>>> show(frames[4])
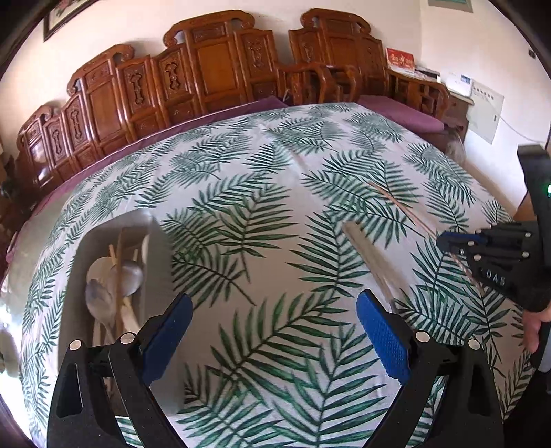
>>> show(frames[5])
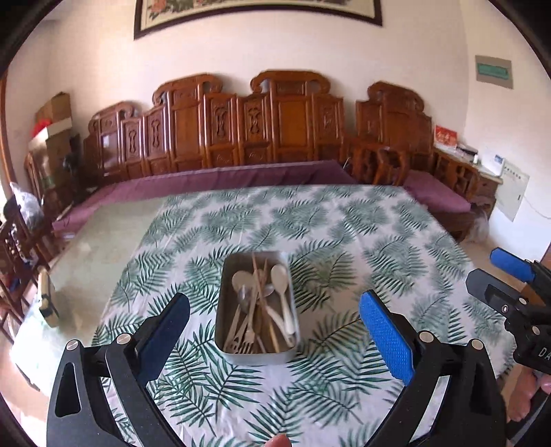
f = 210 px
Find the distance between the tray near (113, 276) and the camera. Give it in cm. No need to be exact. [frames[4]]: The depth is 18 centimetres.
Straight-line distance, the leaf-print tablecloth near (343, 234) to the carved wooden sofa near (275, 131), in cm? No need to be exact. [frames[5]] I get 98 centimetres.
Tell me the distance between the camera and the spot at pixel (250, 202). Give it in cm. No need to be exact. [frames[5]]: Looks like 68 centimetres.
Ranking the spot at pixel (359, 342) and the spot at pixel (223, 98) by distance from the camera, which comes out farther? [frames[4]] The spot at pixel (223, 98) is the more distant one.
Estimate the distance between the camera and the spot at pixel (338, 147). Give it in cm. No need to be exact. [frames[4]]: It's about 35 centimetres away.
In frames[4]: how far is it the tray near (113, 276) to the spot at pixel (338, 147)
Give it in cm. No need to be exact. My estimate is 39 centimetres.
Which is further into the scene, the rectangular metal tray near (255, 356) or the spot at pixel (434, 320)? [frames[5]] That would be the spot at pixel (434, 320).
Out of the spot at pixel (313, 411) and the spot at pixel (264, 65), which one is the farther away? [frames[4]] The spot at pixel (264, 65) is more distant.
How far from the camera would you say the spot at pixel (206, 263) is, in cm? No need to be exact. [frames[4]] Roughly 21 centimetres.
